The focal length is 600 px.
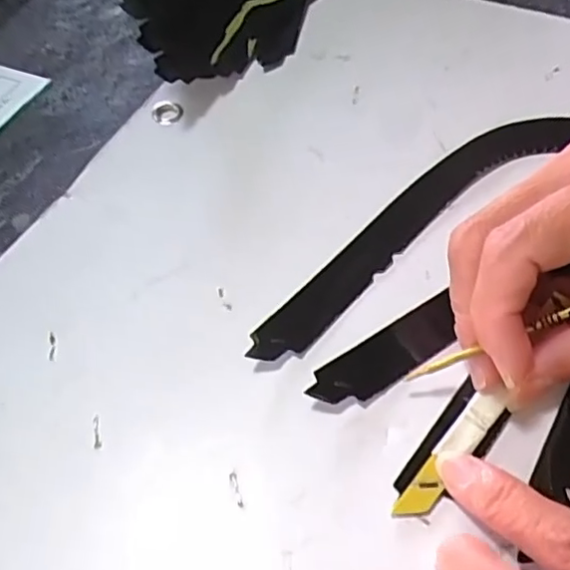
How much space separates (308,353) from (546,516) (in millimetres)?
95

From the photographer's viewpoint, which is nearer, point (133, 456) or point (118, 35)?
point (133, 456)

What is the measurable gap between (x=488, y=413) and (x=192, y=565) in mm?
108

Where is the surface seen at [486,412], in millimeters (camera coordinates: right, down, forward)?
(69, 43, 205)

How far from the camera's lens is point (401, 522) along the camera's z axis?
0.191 meters

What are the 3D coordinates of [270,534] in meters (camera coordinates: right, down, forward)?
(-0.005, 0.079, 0.190)

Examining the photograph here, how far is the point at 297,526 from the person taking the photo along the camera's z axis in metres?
0.191

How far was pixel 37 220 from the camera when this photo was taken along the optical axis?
27.5cm

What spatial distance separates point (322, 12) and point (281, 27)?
0.040 m

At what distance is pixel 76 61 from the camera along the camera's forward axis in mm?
352

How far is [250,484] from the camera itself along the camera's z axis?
0.200 metres

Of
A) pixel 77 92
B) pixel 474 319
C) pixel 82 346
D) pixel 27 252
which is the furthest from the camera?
pixel 77 92

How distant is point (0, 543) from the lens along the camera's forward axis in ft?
0.635

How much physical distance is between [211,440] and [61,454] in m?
0.052

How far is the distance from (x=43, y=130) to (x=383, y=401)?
0.228 meters

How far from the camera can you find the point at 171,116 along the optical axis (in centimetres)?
31.3

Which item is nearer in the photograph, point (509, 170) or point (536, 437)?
point (536, 437)

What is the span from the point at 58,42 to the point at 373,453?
31.2 centimetres

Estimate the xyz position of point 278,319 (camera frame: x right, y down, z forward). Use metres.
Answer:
(-0.002, 0.013, 0.230)

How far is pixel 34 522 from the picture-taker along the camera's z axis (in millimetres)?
196

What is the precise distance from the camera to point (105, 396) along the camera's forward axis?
0.728 feet

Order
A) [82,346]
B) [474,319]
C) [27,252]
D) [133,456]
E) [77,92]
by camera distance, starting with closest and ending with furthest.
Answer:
[474,319], [133,456], [82,346], [27,252], [77,92]

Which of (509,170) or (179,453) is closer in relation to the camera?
(179,453)
